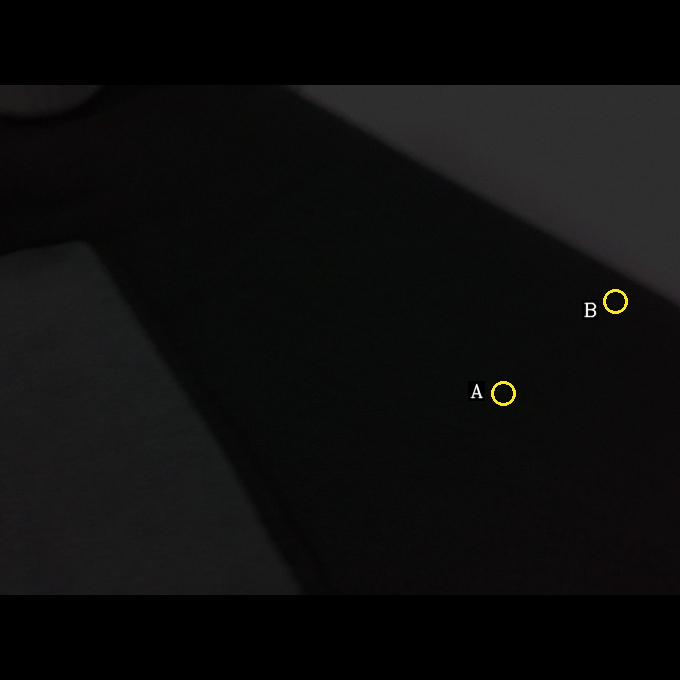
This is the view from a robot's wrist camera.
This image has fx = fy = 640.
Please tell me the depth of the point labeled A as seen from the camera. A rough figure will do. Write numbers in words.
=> Three hundred twenty-five millimetres
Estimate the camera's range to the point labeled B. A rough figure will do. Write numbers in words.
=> Three hundred seventy-six millimetres
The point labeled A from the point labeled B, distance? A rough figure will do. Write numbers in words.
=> One hundred five millimetres
